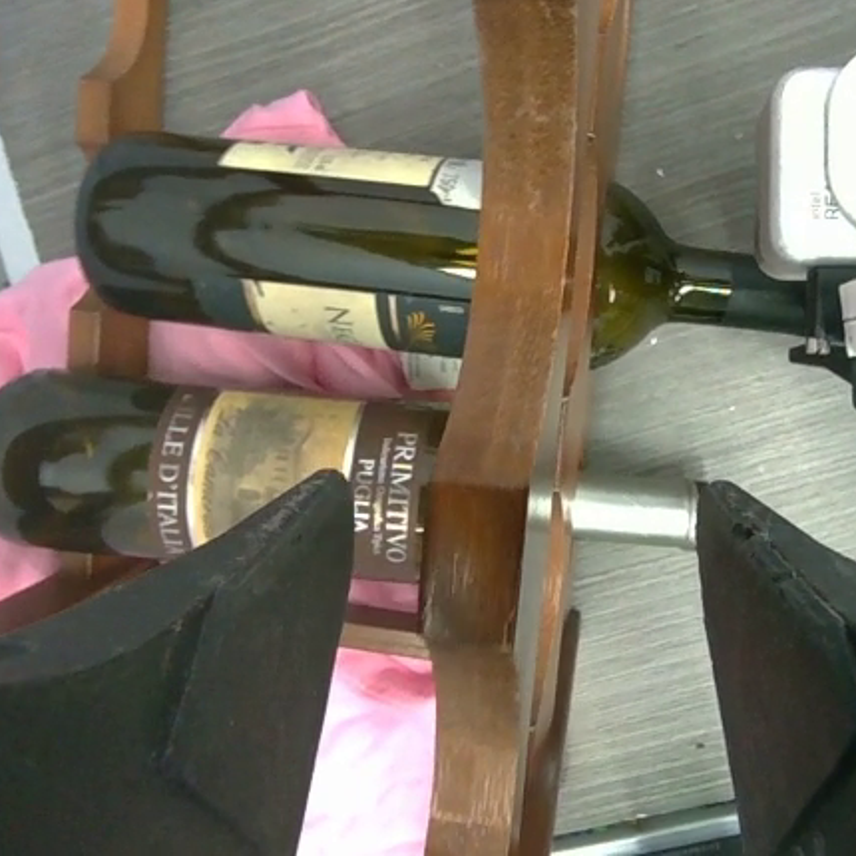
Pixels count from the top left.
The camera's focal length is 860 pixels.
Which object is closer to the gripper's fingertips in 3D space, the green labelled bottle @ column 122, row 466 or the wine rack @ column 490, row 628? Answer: the wine rack
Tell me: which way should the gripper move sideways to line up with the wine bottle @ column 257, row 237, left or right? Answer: left
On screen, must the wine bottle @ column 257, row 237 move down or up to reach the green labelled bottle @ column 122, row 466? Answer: down
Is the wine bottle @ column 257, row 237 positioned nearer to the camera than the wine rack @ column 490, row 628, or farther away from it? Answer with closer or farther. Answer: farther
